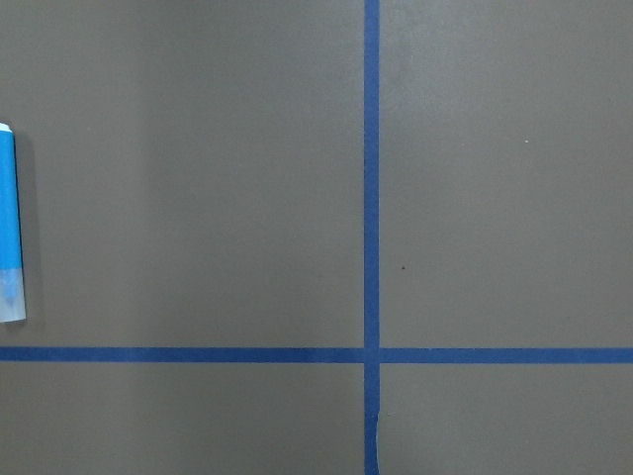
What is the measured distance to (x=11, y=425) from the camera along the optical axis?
12.15 inches

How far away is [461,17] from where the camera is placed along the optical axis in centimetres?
30.2

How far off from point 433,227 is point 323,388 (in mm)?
128

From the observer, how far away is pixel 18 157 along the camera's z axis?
1.027 ft

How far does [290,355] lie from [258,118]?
16.0 cm

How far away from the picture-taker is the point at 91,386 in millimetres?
307

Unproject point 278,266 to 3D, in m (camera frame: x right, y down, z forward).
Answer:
(-0.025, 0.020, 0.303)

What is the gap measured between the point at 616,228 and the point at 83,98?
36.5 cm

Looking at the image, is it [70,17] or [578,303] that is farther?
[70,17]

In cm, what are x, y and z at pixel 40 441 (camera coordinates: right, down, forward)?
(-18.7, 14.0, 30.7)

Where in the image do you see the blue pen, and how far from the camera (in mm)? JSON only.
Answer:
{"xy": [9, 227], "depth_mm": 301}

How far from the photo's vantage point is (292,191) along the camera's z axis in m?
0.304

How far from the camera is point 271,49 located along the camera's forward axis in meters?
0.307

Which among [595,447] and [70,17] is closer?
[595,447]

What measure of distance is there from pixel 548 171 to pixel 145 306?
28.0 cm

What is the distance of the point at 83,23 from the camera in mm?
314

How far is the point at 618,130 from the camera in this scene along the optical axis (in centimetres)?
29.5
